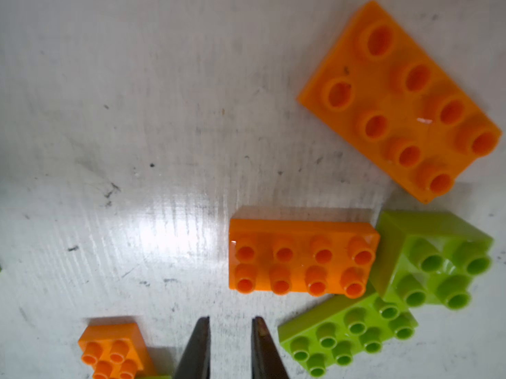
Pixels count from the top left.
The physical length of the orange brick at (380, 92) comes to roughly 6 cm.
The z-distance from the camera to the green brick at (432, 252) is 8 cm.
